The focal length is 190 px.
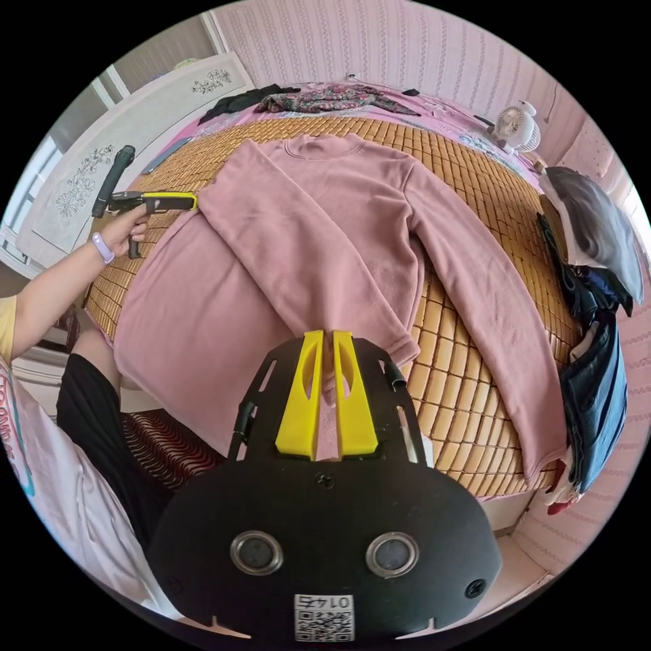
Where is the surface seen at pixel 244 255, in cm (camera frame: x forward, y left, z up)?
(21.9, 10.3, 9.6)

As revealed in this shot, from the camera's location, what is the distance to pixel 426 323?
201 mm

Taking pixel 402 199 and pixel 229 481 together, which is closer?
pixel 229 481

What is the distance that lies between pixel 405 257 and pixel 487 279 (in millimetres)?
129

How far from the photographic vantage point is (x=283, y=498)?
0.039 metres

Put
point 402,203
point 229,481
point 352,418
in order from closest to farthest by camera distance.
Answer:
point 229,481, point 352,418, point 402,203

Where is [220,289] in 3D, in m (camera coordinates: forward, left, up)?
(0.222, 0.137, 0.055)

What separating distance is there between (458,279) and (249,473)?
26.6cm

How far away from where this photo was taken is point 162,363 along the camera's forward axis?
0.699 feet

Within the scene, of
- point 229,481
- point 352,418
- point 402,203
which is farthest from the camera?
point 402,203

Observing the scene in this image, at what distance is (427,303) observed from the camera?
0.206 meters

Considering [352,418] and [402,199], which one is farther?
[402,199]

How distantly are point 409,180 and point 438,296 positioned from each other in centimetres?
20.8

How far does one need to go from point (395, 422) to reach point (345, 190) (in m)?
0.315

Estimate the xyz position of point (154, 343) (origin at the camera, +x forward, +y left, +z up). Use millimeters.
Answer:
(219, 259, -18)

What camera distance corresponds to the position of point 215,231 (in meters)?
0.250

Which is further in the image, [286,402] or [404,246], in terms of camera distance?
[404,246]

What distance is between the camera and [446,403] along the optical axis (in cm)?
18.2

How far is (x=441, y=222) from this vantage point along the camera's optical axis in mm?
216

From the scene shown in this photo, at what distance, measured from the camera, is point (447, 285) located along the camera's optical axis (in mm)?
197

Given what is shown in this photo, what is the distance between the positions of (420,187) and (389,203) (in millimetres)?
83

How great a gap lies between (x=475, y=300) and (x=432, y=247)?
0.085 meters

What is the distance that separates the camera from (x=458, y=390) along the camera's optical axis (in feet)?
0.600
